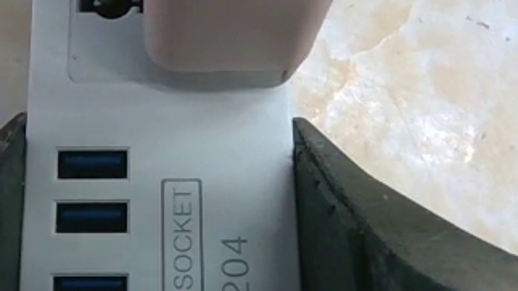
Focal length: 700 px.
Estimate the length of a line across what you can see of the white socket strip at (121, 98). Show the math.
Actual span ~ 4.7 cm
Edge pixels: (29, 98), (287, 98)
Span in the image = 287 - 29 = 258 px
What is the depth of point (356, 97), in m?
0.172
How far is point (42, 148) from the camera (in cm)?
12.5
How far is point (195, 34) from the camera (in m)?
0.097
